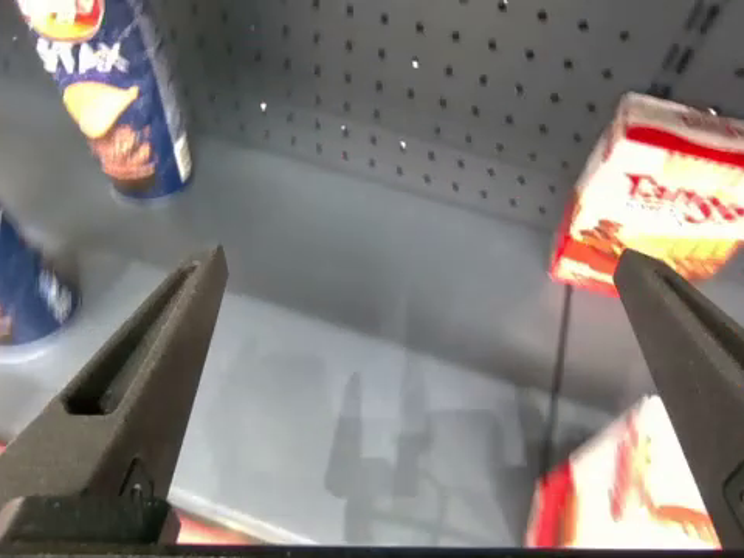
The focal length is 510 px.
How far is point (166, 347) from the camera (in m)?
0.09
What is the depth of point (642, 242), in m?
0.36
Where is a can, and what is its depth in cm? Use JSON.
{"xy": [99, 45], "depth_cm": 32.7}
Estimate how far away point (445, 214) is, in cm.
45.3
